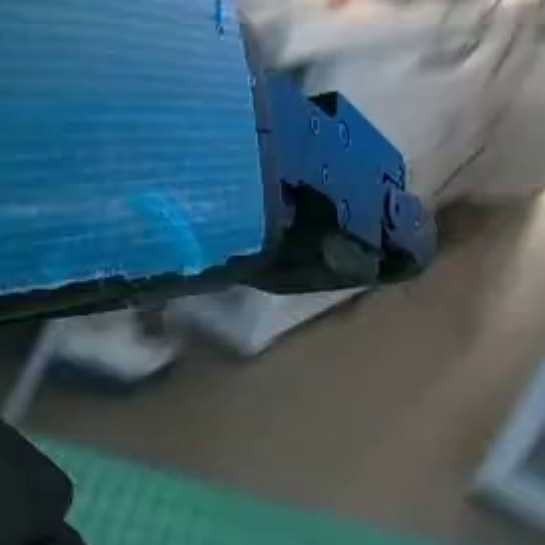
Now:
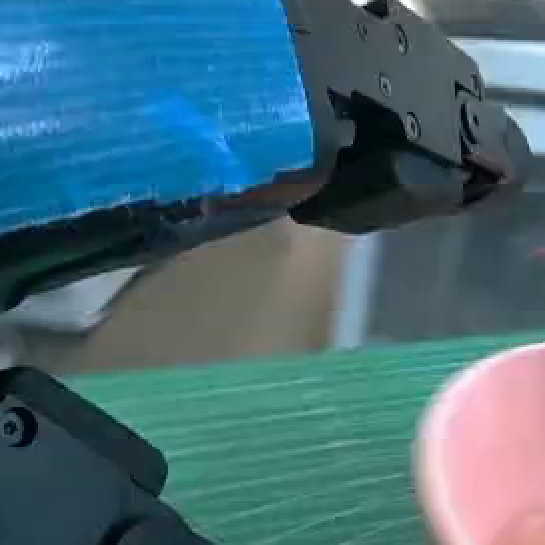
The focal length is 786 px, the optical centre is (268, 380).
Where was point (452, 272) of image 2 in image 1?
out of view
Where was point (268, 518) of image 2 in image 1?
out of view
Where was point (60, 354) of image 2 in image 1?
[214, 374]
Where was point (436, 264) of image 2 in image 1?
out of view
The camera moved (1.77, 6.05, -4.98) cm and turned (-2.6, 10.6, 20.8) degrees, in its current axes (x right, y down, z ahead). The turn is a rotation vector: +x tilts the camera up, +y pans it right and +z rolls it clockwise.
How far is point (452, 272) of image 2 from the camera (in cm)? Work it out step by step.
Same point in image 1: out of view, so can't triangulate
Depth by eye ≈ 135.7 cm
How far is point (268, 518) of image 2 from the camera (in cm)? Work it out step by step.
Same point in image 1: out of view, so can't triangulate
Depth by eye ≈ 36.2 cm
